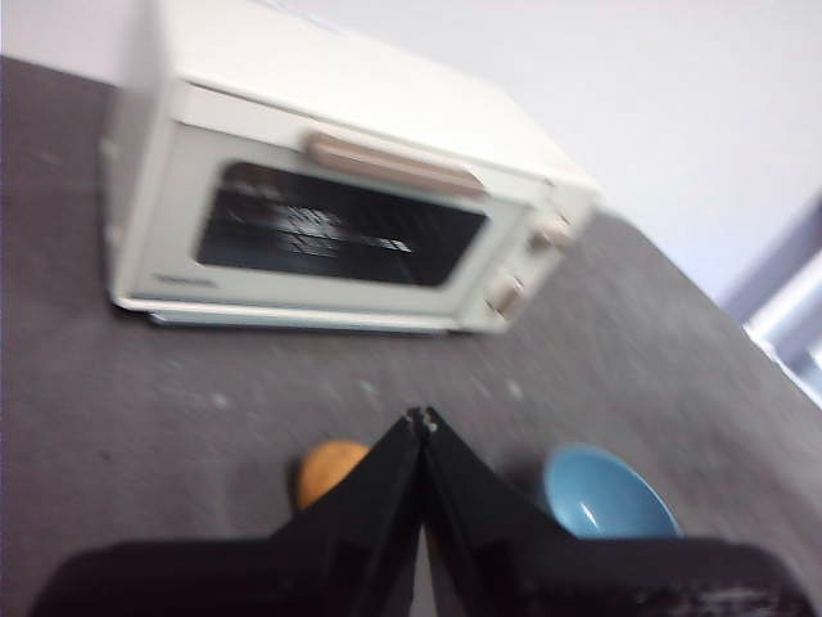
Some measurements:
the potato at (330, 469) left/right from fingers:
2 inches to the left
fingertip distance (the bowl at (604, 491)):
16 inches
depth of the potato at (330, 469):
14 inches
the potato at (330, 469) vertical displacement from fingertip boresight, wrist camera:
6 inches down
